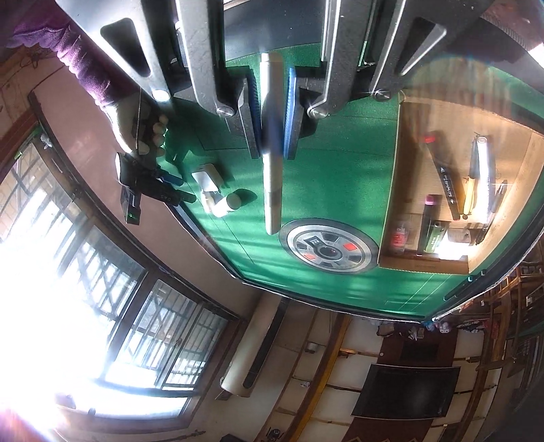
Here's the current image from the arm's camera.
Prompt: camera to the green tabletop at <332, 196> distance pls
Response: Roughly 31.5cm.

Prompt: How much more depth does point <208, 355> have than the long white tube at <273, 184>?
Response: Roughly 172.6cm.

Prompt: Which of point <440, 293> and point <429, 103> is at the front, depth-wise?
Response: Point <429, 103>.

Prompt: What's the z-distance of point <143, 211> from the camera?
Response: Roughly 107.0cm.

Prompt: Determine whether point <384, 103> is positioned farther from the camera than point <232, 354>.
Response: Nope.

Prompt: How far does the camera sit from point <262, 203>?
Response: Roughly 40.2cm.

